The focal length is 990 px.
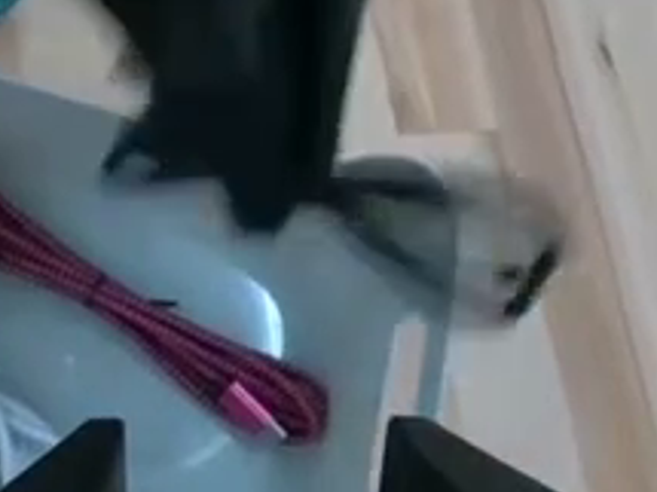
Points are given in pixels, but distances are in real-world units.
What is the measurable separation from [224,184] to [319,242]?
0.135m

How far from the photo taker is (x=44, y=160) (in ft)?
1.034

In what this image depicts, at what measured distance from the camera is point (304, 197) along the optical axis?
22.3 cm

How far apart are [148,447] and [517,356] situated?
0.480ft

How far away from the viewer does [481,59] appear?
417 mm

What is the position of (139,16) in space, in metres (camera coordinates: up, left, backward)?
(0.042, 0.035, -0.180)

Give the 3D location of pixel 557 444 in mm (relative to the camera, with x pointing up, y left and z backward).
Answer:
(-74, -82, -384)

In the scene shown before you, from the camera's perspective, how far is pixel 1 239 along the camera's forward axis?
311 mm

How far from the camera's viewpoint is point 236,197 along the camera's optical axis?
215 millimetres

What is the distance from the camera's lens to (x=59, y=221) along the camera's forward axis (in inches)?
12.86

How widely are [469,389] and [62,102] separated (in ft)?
0.595

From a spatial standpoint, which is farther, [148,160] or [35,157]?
[35,157]

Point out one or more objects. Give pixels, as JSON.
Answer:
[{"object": "maroon-red braided cable", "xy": [87, 288]}]

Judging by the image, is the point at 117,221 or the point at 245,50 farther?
the point at 117,221

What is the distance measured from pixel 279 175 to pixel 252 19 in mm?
37

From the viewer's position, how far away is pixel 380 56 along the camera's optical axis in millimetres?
400

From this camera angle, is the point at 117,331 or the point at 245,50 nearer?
the point at 245,50

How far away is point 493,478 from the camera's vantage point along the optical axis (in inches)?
3.55
